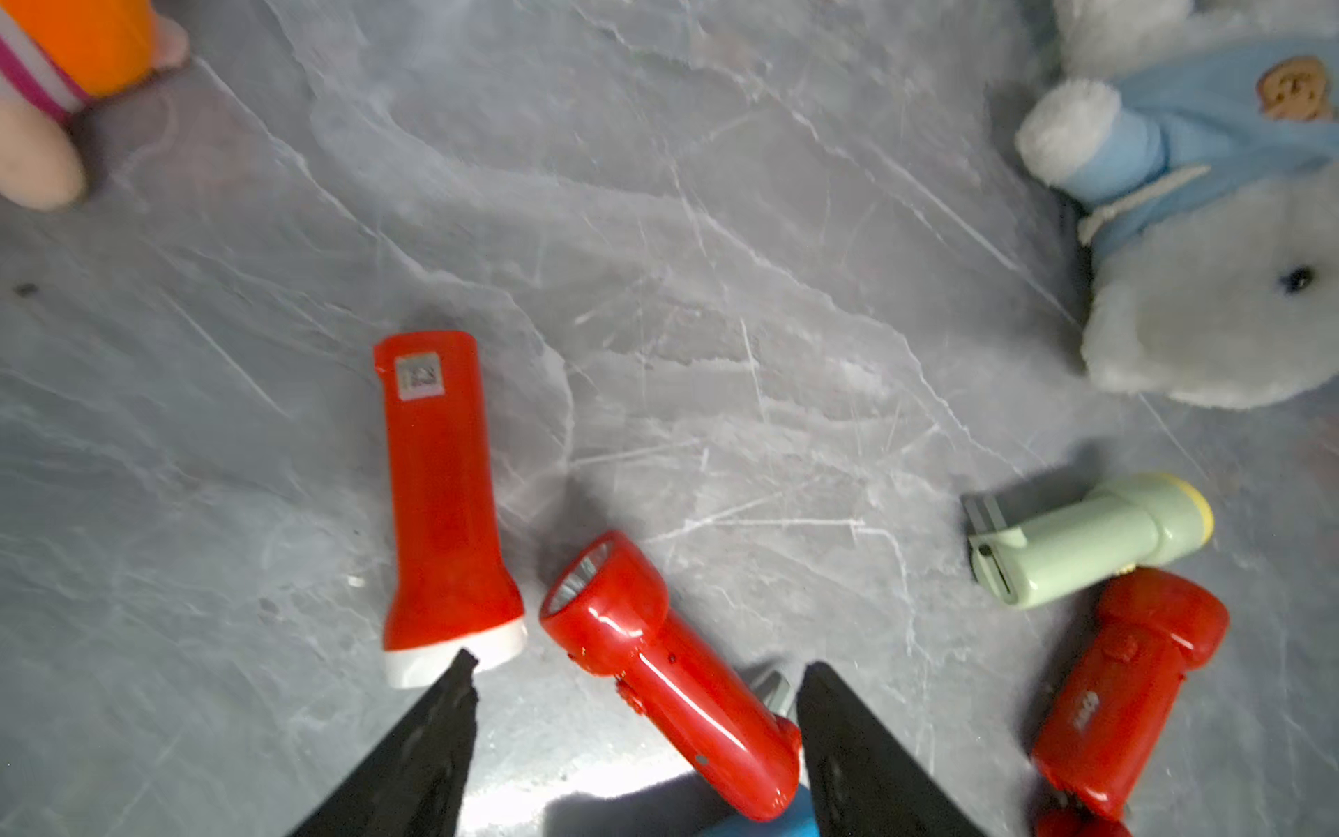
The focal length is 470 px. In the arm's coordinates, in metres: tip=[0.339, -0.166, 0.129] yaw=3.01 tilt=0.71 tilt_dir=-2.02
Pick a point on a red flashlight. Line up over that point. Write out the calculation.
Red flashlight: pixel (607, 614)
Spot straight below the gripper: (593, 616)
Error right in the image ≈ 0.005 m
Error up in the image ≈ 0.001 m
Image right, in the arm's axes = (cos(yaw), sin(yaw)) = (cos(3.01), sin(3.01)) = (-0.991, 0.131)
Image up, in the arm's axes = (-sin(yaw), cos(yaw)) = (-0.131, -0.991)
Move = error right * image right + error up * image up = 0.005 * (-0.991, 0.131) + 0.001 * (-0.131, -0.991) = (-0.005, 0.000) m
New position = tip + move = (0.339, -0.166) + (-0.005, 0.000) = (0.334, -0.166) m
Distance to move = sqrt((-0.005)^2 + 0.000^2) = 0.005 m
Lined up before moving (within 0.02 m)? 0.005 < 0.02, so yes
